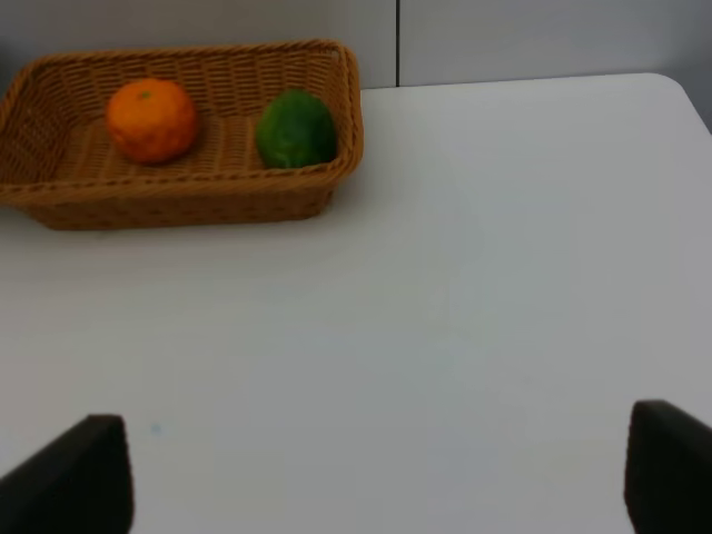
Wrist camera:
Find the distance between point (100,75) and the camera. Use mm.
613 mm
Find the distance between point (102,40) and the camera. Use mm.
626 mm
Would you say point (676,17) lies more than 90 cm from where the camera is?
No
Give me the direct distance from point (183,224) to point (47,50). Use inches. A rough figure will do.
10 in
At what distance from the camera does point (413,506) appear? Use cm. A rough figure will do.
37 cm
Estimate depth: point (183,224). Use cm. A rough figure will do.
53 cm
